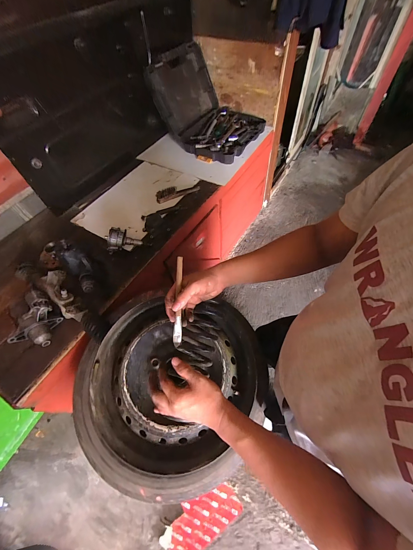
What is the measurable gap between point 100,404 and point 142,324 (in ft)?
0.66

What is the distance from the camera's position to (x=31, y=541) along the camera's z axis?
995 mm

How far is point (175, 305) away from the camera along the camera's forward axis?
1.309 ft

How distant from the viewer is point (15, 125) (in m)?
0.81

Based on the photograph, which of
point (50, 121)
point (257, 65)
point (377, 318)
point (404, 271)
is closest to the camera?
point (404, 271)

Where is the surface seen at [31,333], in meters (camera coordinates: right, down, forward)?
(-0.526, 0.176, 0.674)

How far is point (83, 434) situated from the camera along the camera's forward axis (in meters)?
0.60

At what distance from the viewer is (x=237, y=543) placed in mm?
966

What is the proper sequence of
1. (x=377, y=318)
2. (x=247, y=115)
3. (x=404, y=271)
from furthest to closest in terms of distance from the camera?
1. (x=247, y=115)
2. (x=377, y=318)
3. (x=404, y=271)

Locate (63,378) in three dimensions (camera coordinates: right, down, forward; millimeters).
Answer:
(-475, 343, 741)

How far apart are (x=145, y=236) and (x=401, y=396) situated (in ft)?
2.84

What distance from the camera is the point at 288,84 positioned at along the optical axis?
131.0cm

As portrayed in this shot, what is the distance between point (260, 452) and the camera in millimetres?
307

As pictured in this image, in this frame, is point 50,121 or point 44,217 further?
point 44,217

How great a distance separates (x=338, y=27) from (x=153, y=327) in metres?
1.42

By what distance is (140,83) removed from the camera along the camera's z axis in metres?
1.06

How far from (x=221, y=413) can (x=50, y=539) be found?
135.9 cm

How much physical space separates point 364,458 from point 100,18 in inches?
52.70

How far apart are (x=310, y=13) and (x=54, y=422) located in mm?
2172

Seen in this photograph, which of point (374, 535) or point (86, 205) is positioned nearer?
point (374, 535)

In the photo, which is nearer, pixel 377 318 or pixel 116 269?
pixel 377 318

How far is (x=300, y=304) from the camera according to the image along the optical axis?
4.920ft

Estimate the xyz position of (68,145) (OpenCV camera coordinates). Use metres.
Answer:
(-0.605, -0.571, 0.985)
